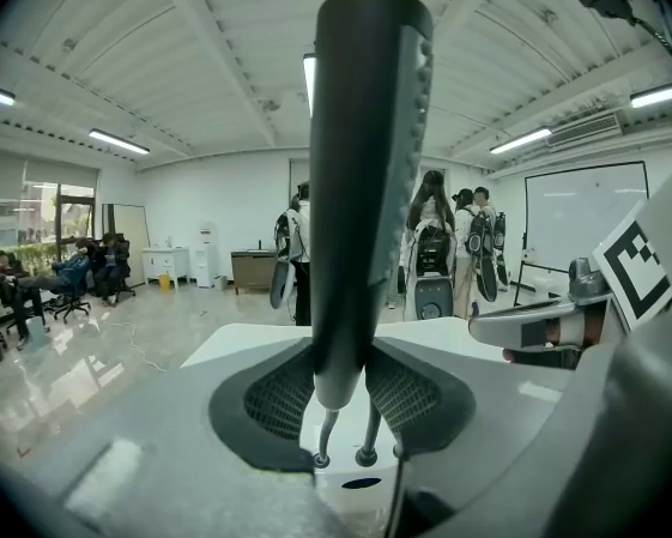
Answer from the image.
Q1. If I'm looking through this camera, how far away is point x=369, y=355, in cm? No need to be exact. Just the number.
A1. 10

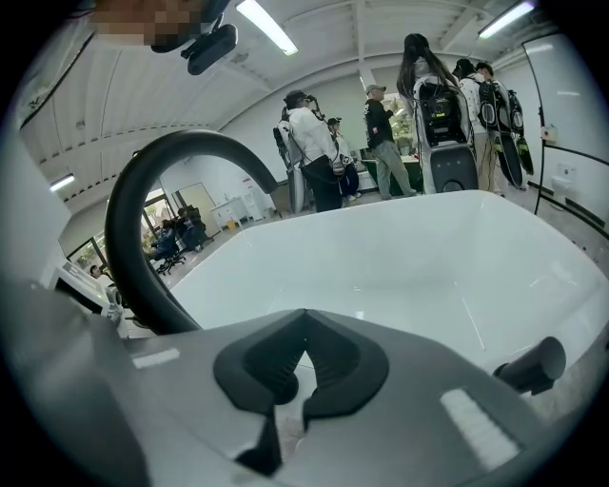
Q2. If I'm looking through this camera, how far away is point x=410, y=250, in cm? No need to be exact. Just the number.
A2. 62

